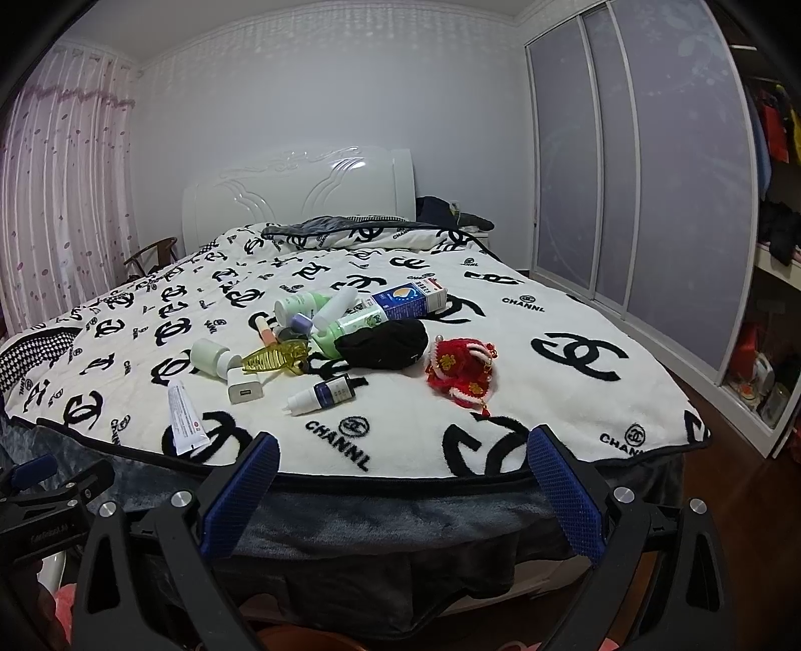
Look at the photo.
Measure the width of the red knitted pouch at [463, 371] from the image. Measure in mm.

66 mm

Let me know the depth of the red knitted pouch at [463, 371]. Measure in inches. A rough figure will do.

12 in

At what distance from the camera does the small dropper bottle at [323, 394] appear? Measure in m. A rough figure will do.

0.27 m

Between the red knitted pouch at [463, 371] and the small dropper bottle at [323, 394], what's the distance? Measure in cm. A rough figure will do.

13 cm

